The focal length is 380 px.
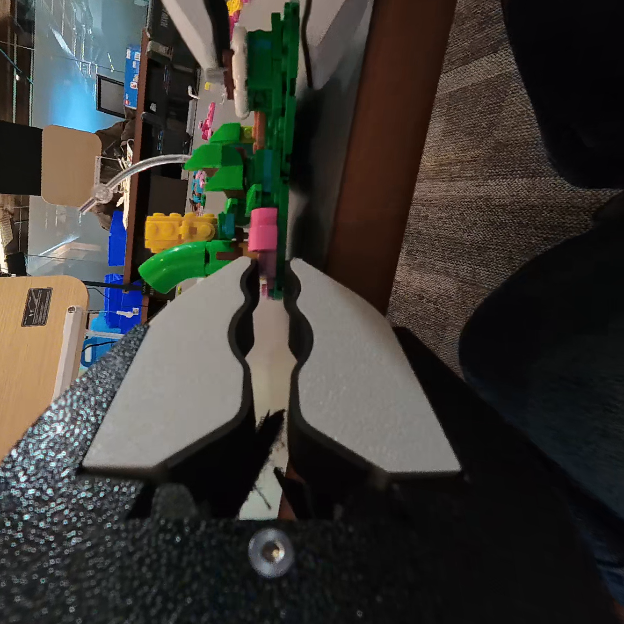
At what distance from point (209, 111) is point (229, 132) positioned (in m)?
0.355

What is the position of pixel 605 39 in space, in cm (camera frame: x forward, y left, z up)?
(23.8, -17.2, 16.4)

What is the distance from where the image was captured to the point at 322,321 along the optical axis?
0.321ft

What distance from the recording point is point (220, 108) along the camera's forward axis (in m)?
0.387

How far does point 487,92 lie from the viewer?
3.175 feet

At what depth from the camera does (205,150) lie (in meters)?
0.131

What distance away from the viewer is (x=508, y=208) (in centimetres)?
90.8

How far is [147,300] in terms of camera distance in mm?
1827

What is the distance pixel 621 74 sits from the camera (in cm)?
24.7

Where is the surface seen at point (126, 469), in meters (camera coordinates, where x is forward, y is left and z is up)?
(0.061, 0.032, -0.026)

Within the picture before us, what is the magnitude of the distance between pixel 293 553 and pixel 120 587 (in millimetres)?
22

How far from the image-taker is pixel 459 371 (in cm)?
102.9

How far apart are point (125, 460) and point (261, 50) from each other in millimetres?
129

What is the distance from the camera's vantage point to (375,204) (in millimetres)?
142

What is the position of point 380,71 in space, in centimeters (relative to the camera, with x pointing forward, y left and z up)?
(12.8, -2.2, 8.3)
